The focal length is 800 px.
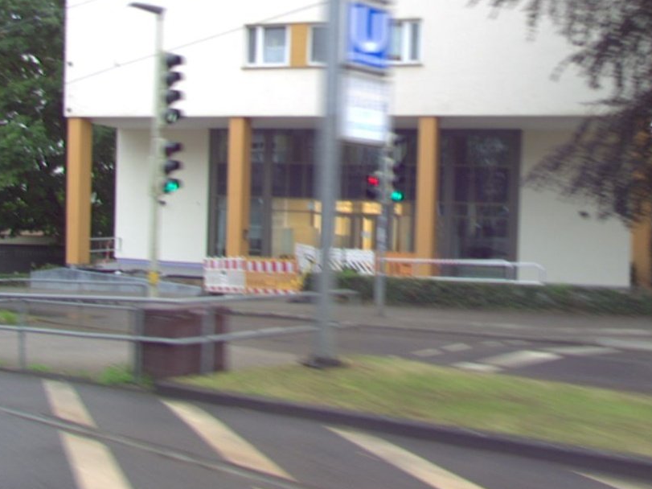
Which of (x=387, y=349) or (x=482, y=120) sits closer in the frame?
(x=387, y=349)

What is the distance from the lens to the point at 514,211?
26724 mm

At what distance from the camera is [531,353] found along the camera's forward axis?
11846 millimetres

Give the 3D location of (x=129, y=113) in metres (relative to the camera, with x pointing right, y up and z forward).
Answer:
(-6.78, 4.45, 28.31)

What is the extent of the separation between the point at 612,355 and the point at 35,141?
28.3 metres

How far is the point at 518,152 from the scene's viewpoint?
2661cm

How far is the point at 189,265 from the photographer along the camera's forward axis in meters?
31.1

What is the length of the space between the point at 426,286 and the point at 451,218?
10.3 metres

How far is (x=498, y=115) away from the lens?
23.9 meters

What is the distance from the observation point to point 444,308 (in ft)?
56.4

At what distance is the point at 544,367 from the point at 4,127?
31.4 metres

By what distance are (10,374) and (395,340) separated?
636 cm

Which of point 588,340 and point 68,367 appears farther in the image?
point 588,340

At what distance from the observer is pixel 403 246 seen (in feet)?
105

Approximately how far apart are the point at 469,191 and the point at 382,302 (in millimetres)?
11928

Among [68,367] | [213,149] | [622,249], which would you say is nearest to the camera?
[68,367]

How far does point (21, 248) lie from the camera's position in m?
49.2

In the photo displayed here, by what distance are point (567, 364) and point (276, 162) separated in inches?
818

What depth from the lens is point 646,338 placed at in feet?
40.9

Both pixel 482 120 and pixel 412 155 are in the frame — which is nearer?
pixel 482 120

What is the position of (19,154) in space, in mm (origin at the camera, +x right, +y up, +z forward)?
(-12666, 3666, 34005)

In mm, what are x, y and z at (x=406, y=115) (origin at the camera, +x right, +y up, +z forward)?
(2553, 3908, 24888)

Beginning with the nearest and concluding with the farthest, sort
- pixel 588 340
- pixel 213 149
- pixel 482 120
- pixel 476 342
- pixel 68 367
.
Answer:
1. pixel 68 367
2. pixel 588 340
3. pixel 476 342
4. pixel 482 120
5. pixel 213 149
